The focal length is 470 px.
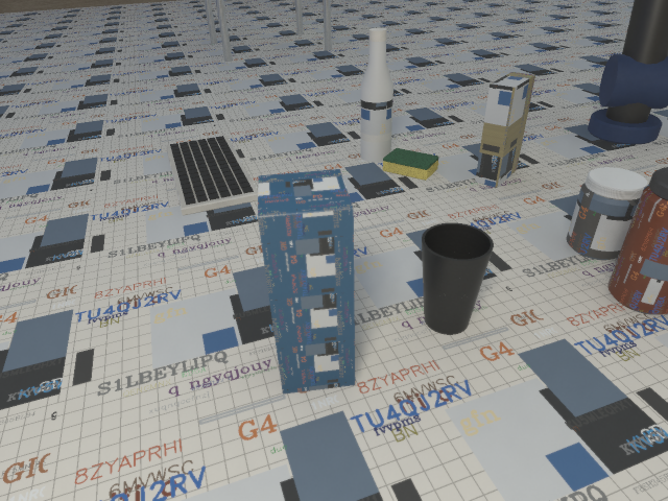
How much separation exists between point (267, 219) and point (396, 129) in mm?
770

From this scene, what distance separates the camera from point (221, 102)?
4.149 ft

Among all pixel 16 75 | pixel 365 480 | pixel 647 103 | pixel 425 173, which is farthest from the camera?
pixel 16 75

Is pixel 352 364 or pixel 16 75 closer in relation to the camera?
pixel 352 364

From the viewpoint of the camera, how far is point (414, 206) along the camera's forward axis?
0.760 m

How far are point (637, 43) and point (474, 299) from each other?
2.388ft

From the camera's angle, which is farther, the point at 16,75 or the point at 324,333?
the point at 16,75

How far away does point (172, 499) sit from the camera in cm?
37.5

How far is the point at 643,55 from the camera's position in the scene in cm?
88.3

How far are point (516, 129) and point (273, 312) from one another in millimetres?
577

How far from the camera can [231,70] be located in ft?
5.135

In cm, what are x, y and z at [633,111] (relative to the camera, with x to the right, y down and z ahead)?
(59.1, -27.5, 92.7)

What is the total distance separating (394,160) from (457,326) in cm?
42.0

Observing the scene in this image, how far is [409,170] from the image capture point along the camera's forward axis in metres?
0.841

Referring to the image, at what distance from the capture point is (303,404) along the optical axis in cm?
44.7

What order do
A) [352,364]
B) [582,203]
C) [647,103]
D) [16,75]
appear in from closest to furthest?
1. [352,364]
2. [582,203]
3. [647,103]
4. [16,75]

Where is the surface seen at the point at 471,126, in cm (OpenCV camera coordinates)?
(30.8, -27.8, 105.2)

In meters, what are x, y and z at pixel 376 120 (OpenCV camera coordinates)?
(0.078, -0.239, 0.862)

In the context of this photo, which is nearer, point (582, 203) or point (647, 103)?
point (582, 203)

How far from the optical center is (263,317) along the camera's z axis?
55.0 cm

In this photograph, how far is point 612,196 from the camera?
57.1 cm

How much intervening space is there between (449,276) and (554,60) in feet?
4.596

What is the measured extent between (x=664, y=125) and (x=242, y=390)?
3.490 feet
